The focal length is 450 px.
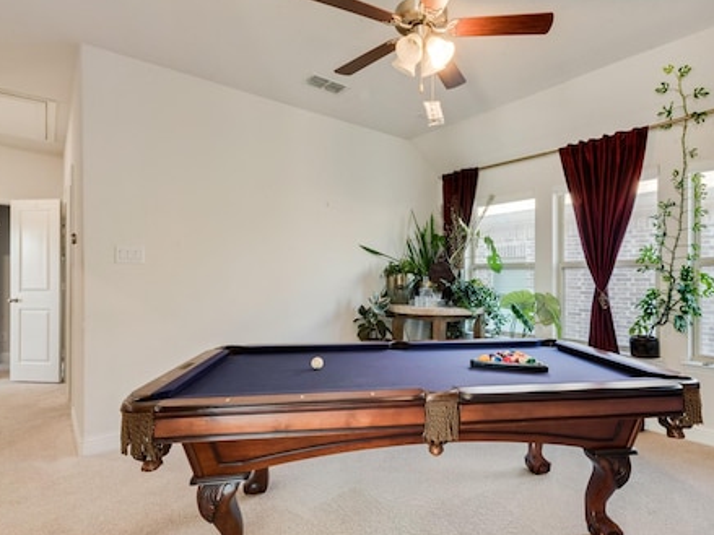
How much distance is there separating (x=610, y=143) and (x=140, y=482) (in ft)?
13.3

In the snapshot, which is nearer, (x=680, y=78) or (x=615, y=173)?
(x=680, y=78)

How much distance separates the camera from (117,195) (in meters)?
3.30

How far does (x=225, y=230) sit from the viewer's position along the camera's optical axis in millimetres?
3776

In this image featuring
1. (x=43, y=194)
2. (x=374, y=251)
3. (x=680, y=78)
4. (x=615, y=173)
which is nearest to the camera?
(x=680, y=78)

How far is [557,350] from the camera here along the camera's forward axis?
93.6 inches

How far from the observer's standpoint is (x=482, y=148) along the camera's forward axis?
450 cm

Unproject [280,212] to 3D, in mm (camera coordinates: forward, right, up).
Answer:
(4088, -656, 490)

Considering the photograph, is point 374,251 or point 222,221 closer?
point 222,221

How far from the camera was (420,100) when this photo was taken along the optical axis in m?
3.88

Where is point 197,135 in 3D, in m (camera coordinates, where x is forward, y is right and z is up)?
(3.64, -1.21, 1.02)

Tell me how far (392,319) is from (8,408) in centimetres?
348

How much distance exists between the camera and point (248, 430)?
57.0 inches

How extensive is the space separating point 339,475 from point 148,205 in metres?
2.31

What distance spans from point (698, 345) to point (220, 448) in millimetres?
3341

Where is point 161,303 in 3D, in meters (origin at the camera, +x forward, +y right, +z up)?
(3.46, -1.41, -0.27)

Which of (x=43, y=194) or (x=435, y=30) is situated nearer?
(x=435, y=30)

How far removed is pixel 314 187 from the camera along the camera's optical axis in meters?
4.31

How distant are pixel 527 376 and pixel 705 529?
1.17 metres

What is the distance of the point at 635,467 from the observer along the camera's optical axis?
256cm

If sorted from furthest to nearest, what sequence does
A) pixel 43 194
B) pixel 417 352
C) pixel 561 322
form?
1. pixel 43 194
2. pixel 561 322
3. pixel 417 352

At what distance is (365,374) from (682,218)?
2815 mm

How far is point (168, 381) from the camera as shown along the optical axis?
5.53 ft
